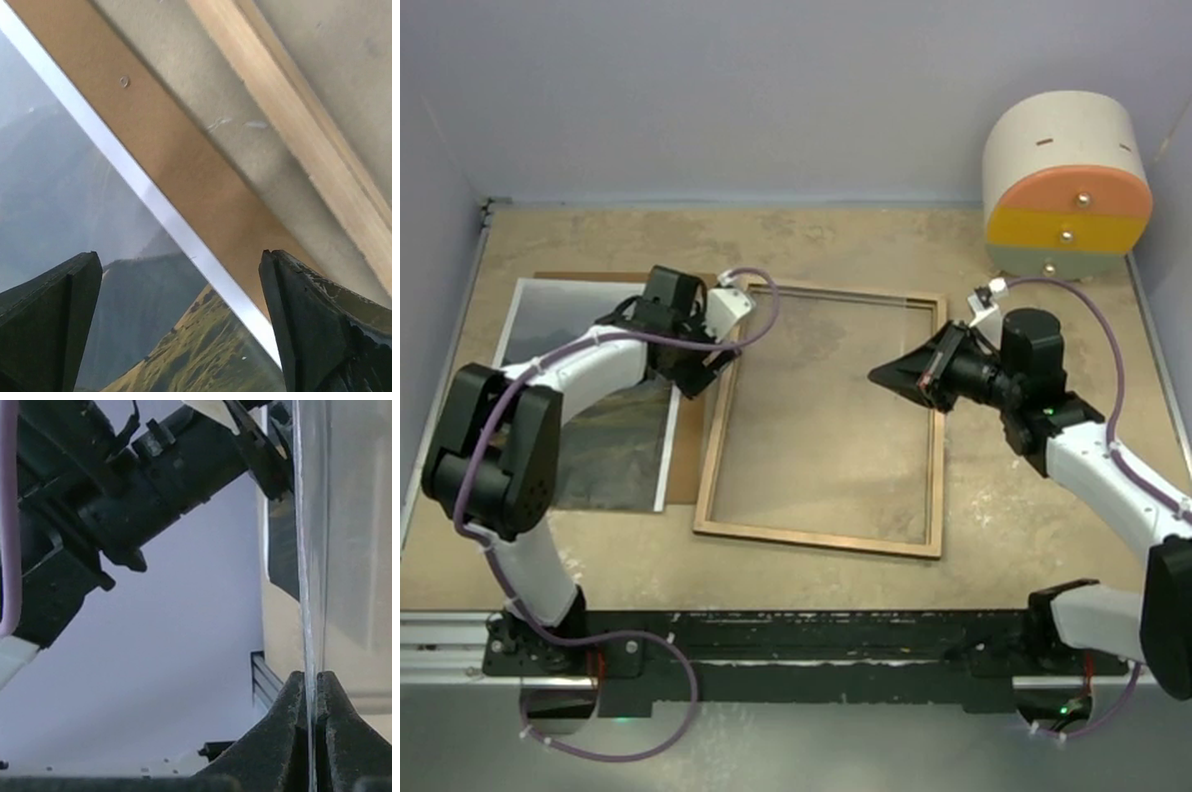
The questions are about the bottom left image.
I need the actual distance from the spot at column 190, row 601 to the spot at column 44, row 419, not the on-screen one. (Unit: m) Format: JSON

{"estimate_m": 0.529}

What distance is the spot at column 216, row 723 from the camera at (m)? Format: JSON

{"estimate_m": 0.897}

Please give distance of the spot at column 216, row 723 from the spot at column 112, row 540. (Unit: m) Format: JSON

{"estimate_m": 0.587}

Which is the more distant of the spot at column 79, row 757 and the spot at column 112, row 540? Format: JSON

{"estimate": "spot at column 79, row 757"}

